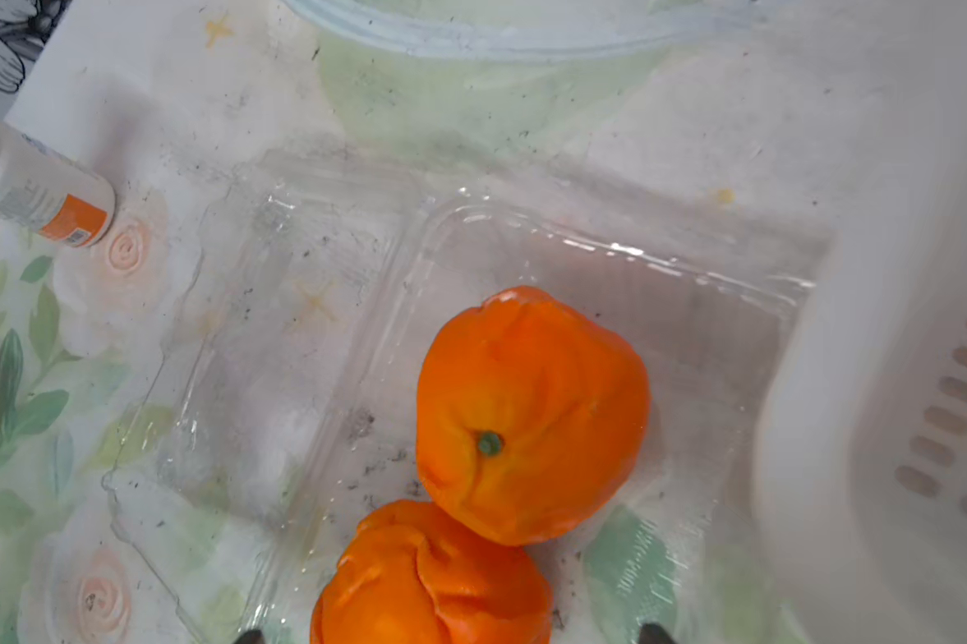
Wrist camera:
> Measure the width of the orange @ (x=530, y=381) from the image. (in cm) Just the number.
6.6
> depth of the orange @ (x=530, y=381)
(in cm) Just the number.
15.1
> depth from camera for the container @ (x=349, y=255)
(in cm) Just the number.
25.7
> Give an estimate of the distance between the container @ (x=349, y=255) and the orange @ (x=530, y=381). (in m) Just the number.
0.134
